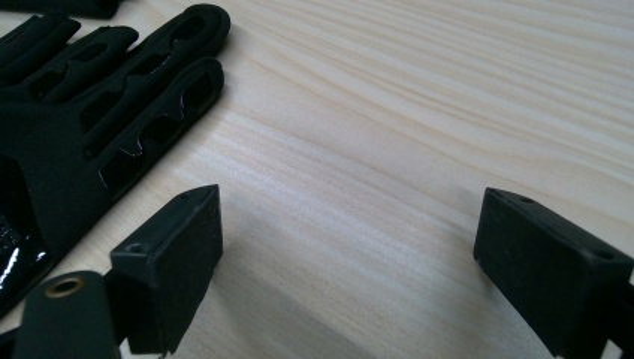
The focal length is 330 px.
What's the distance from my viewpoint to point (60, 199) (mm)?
102 mm
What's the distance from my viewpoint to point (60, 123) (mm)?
110 mm
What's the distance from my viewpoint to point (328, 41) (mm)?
152 mm
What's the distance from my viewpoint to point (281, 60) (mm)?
145 mm
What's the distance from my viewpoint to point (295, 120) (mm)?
129 mm
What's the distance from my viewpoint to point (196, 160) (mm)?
120 mm
